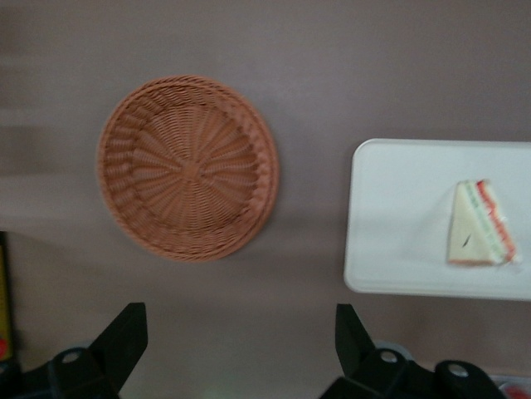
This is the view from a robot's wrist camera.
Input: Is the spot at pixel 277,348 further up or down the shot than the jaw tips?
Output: Down
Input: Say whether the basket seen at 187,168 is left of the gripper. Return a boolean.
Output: True
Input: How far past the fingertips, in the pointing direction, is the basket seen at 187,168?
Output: 39.5 centimeters
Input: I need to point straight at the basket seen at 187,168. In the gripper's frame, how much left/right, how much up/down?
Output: 12.1 centimeters to the left, then 4.8 centimeters up
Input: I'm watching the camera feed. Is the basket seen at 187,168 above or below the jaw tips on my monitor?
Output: Above
